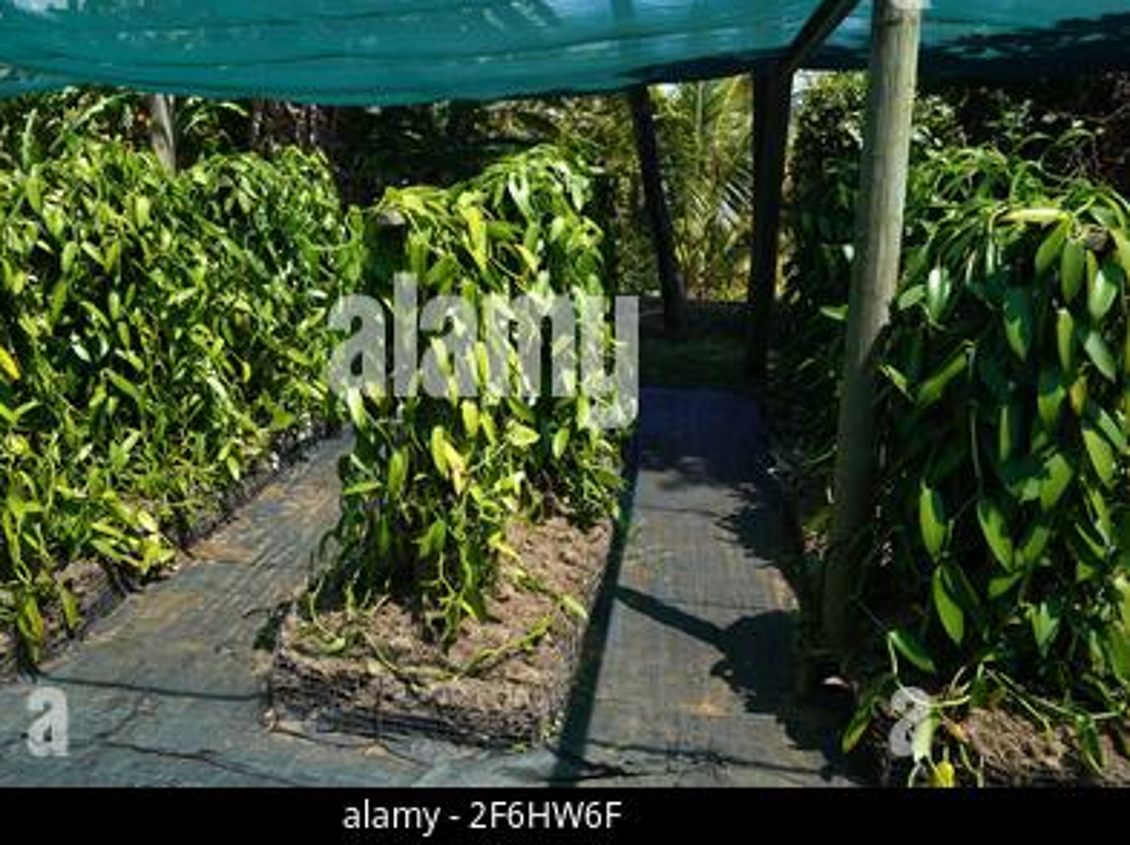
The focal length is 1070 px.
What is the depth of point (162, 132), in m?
4.42
